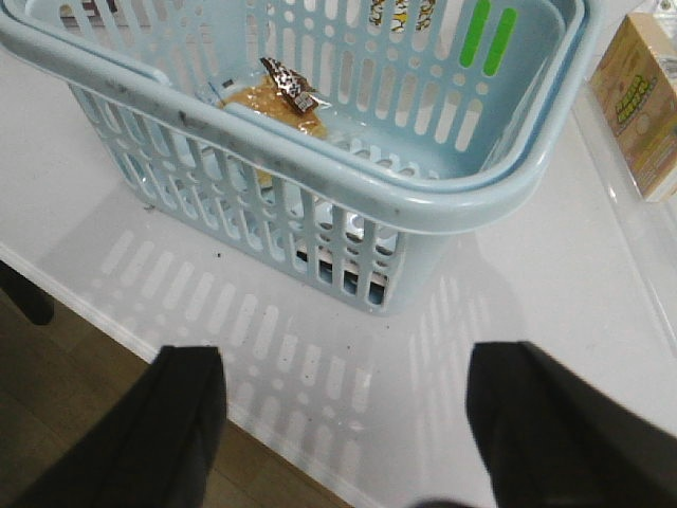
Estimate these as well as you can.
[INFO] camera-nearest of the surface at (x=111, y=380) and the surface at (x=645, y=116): The surface at (x=645, y=116)
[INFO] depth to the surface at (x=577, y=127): 51.0cm
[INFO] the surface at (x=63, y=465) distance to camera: 7.6cm
